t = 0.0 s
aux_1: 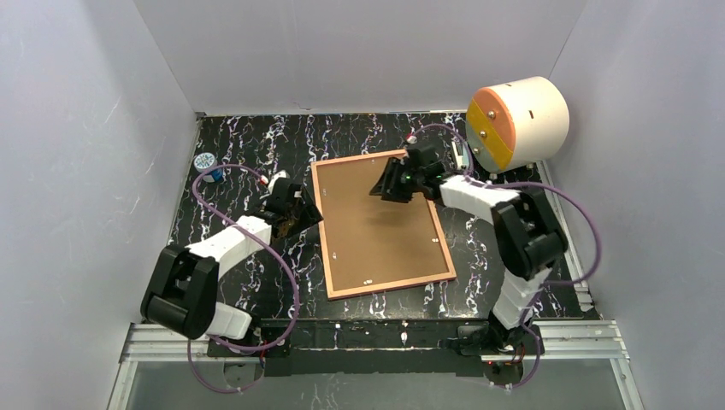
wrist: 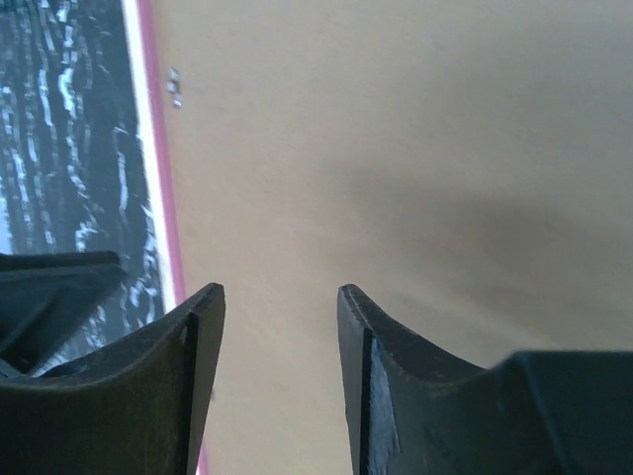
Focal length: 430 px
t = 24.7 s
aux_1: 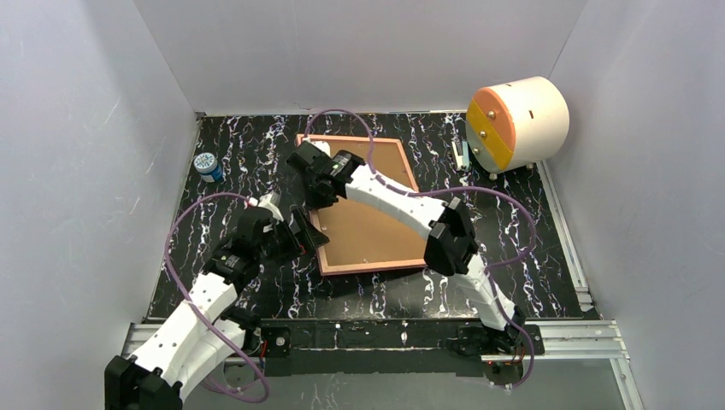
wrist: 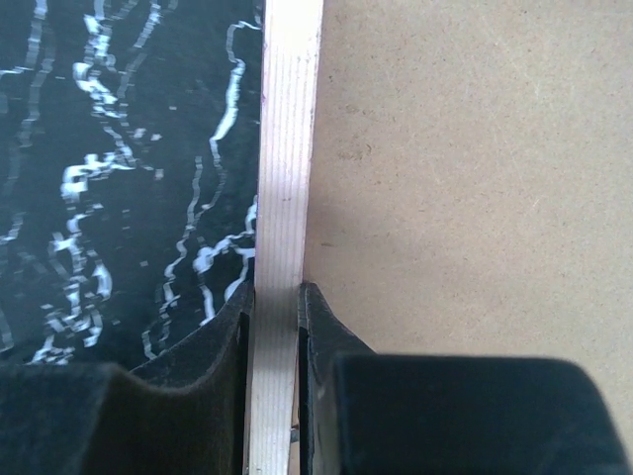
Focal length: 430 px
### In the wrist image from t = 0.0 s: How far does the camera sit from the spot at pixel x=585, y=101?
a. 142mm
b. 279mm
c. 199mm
a

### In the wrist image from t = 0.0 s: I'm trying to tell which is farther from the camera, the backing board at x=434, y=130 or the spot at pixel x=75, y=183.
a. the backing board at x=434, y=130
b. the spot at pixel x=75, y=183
b

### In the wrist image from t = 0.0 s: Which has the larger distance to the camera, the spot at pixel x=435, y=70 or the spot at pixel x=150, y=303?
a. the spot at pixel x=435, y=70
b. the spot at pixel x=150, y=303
b

